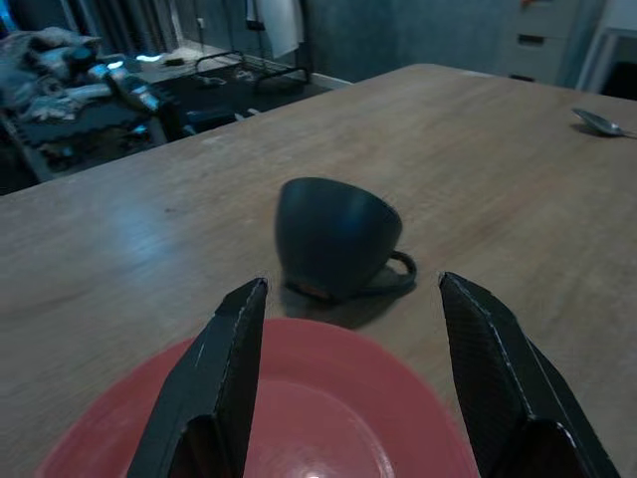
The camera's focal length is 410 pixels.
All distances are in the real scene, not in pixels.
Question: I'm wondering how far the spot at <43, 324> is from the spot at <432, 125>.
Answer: The distance is about 481 millimetres.

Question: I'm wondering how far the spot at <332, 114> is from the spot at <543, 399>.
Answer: The distance is about 573 millimetres.

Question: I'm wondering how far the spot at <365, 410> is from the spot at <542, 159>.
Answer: The distance is about 371 millimetres.

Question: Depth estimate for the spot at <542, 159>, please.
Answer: I'd say 451 millimetres.

